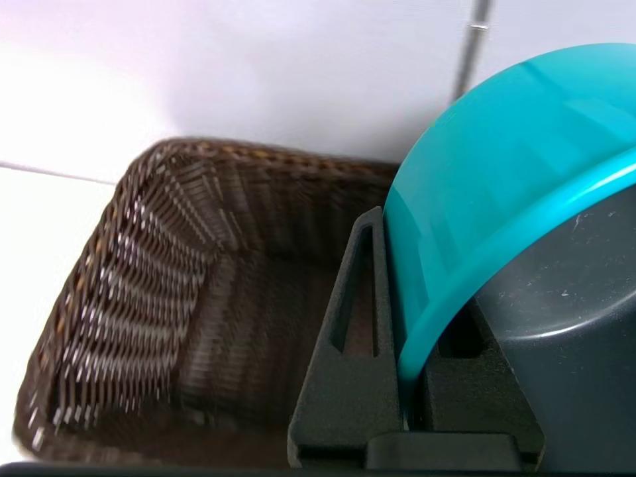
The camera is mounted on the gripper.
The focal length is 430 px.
> Say the depth of pixel [97, 61]. Answer in a sentence.
The range from the camera to pixel [97, 61] is 29.5 cm.
> Tell me the distance between pixel [559, 391] and pixel [142, 315]. Answer in a sentence.
The straight-line distance between pixel [559, 391] and pixel [142, 315] is 27.5 cm.
> How far away does pixel [91, 212] sit from the point where this was shot? Answer in a sentence.
Pixel [91, 212] is at a depth of 40.4 cm.
> Is it the case that pixel [559, 391] is closer to the camera than pixel [486, 22]? (yes/no)
yes
> Range to pixel [222, 115]? Answer in a sentence.
From the viewpoint of this photo, pixel [222, 115] is 31.3 cm away.
> From the camera, how far is pixel [142, 315]? Answer in a sentence.
From the viewpoint of this photo, pixel [142, 315] is 31.3 cm away.
> i need the depth for pixel [265, 373]
Answer in a sentence.
The image puts pixel [265, 373] at a depth of 33.1 cm.
